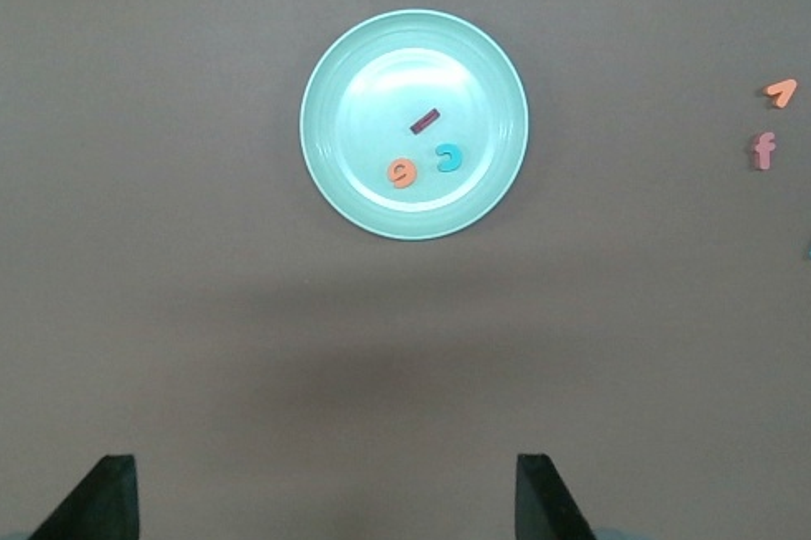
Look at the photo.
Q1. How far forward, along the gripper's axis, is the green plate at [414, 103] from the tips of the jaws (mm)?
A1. Approximately 419 mm.

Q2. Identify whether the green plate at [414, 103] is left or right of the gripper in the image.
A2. My answer: right.

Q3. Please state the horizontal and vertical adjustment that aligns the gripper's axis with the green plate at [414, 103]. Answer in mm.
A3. Move the gripper 50 mm to the right and 135 mm up.

